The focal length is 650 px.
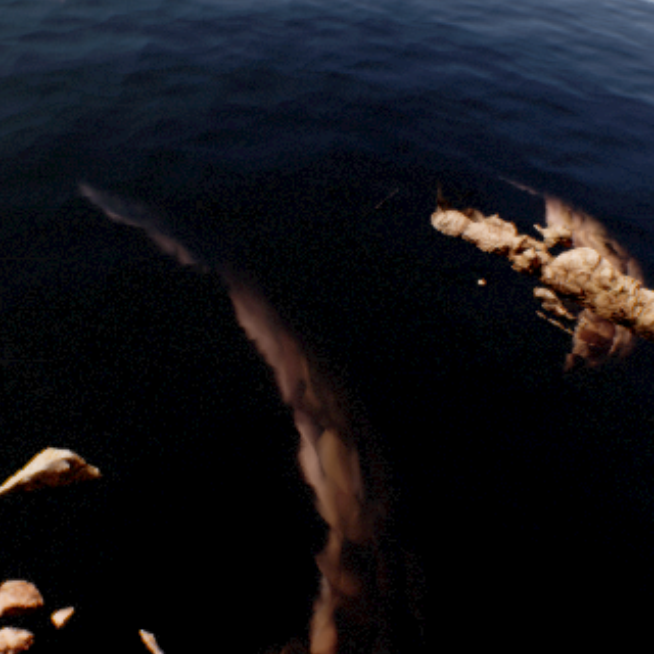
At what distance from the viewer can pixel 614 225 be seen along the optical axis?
45695 millimetres

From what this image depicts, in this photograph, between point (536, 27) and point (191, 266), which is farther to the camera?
point (536, 27)

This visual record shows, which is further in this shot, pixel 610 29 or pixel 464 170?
pixel 610 29

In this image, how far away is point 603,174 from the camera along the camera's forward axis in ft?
166

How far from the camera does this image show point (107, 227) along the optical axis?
36890mm

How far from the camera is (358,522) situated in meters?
27.4

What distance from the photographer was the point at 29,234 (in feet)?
116

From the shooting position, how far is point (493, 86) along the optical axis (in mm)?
58760

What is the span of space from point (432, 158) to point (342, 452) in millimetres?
26914

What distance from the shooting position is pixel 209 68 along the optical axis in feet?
172

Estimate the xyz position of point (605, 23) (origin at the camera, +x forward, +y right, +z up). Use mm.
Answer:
(76676, 33694, 36945)

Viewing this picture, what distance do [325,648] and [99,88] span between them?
41.0 m

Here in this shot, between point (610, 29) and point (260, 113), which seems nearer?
point (260, 113)

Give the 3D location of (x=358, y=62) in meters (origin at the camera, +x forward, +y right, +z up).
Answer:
(57.85, 2.83, 24.41)

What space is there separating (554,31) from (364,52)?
26.4 m

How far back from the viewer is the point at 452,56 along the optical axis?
62.3 m

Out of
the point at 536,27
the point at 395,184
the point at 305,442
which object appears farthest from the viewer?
the point at 536,27

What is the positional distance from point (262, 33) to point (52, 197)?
3072 cm

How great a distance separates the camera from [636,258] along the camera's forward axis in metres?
43.4

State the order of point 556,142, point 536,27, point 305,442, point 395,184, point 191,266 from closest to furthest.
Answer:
point 305,442
point 191,266
point 395,184
point 556,142
point 536,27

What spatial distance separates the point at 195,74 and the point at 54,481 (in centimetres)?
3669

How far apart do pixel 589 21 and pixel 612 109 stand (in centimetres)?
2430

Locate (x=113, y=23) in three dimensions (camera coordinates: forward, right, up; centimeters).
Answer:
(5548, -1919, 2724)
